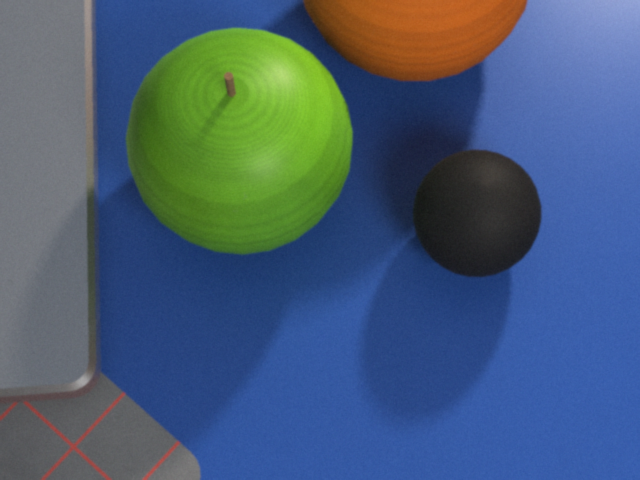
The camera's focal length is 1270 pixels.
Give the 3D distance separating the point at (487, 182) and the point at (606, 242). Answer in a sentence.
Measured in 3D, the distance from the point at (487, 182) to the point at (606, 242) is 2 in.
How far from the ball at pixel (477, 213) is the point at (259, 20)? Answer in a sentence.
The real-world distance between the point at (259, 20) and the ball at pixel (477, 213) is approximately 5 in.
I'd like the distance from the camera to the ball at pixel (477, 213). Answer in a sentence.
Measured from the camera, the ball at pixel (477, 213) is 15 in away.
